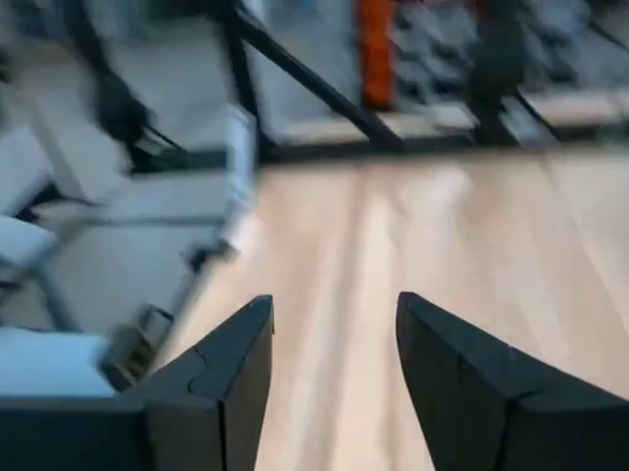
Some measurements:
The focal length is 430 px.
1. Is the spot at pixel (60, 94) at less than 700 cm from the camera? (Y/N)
Y
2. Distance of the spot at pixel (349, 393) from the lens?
35.9 cm
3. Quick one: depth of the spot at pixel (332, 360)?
38.9 cm
